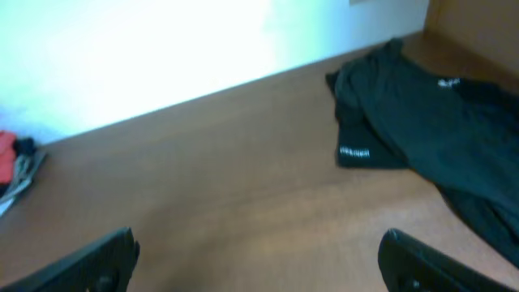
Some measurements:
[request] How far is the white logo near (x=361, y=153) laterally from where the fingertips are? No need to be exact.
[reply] Right by 191 millimetres.
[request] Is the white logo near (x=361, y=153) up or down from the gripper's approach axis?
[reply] Down.
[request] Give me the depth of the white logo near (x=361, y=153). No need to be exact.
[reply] 488 millimetres.
